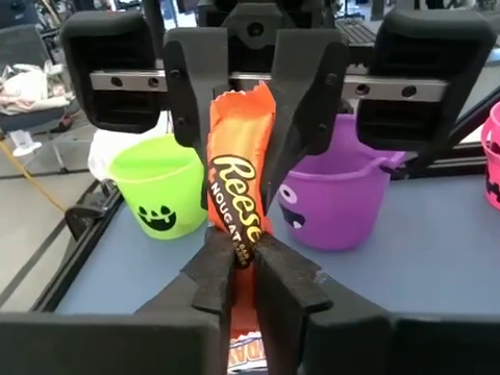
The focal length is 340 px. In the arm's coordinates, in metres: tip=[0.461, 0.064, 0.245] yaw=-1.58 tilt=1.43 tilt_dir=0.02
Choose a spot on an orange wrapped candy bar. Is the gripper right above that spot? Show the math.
Orange wrapped candy bar: at (238, 178)
Spot straight below the gripper: (240, 249)
Offset right in the picture ≈ 0.003 m
Offset up in the picture ≈ 0.005 m
Picture right, in the arm's axes = (cos(yaw), sin(yaw)) = (cos(-1.58), sin(-1.58)) = (-0.009, -1.000)
Picture up, in the arm's axes = (-sin(yaw), cos(yaw)) = (1.000, -0.009)
Move = offset right × picture right + offset up × picture up = 0.003 × (-0.009, -1.000) + 0.005 × (1.000, -0.009) = (0.005, -0.003) m
Target = tip + move = (0.461, 0.064) + (0.005, -0.003) = (0.466, 0.061) m
Length of the move = √(0.005² + (-0.003)²) = 0.006 m
Lined up (within 0.02 m)? 0.006 < 0.02, so yes
